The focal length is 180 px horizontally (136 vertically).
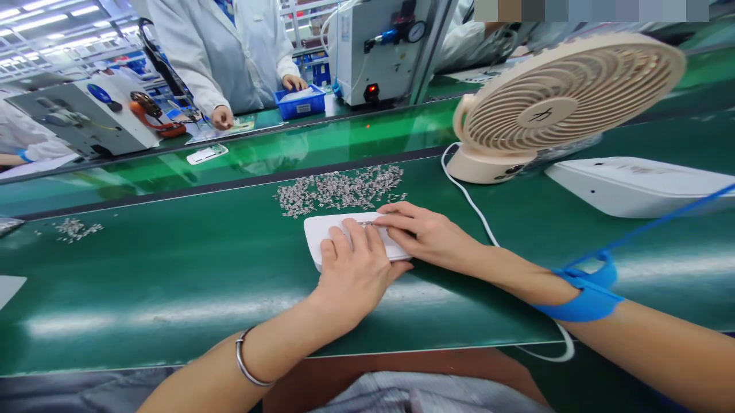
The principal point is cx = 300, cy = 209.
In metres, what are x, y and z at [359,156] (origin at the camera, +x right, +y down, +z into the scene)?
(0.253, -0.298, 0.786)

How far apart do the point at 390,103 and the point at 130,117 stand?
35.68 inches

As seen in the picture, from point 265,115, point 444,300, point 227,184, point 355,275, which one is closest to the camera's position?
point 355,275

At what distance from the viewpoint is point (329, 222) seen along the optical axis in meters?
0.236

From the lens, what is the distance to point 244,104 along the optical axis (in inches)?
32.06

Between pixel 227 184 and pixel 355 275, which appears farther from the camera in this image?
pixel 227 184

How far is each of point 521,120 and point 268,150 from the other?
0.869 meters

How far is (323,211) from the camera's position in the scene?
0.315 meters

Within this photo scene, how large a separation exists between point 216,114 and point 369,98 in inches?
18.91

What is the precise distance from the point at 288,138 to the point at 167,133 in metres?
0.530

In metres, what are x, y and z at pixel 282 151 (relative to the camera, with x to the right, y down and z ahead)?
(-0.097, -0.422, 1.025)

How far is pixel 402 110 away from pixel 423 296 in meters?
0.695

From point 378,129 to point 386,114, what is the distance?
8.2 cm

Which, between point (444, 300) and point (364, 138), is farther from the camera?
point (364, 138)

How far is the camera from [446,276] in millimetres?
212

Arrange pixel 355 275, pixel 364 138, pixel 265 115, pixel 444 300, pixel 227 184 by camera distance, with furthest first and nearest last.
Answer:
pixel 265 115 > pixel 364 138 > pixel 227 184 > pixel 444 300 > pixel 355 275

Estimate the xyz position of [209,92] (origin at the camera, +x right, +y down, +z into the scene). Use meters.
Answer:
(-0.286, -0.493, 0.584)

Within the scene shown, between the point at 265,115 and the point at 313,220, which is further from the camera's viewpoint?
the point at 265,115

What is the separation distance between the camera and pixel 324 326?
0.521 ft

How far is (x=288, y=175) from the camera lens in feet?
1.362

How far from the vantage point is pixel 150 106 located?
66.3 cm

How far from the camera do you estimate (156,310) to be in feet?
0.799

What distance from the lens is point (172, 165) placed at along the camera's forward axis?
2.598ft
